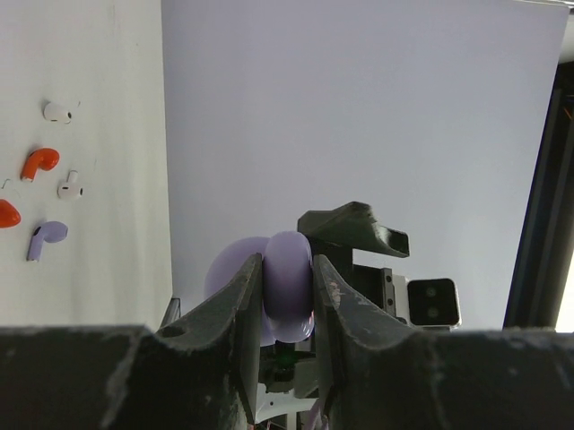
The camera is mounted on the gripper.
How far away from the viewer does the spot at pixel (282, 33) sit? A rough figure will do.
Approx. 72 centimeters

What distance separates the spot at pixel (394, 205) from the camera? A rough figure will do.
Approx. 85 centimeters

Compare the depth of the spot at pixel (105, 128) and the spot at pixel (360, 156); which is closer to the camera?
The spot at pixel (105, 128)

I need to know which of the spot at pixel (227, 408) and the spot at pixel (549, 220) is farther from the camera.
The spot at pixel (549, 220)

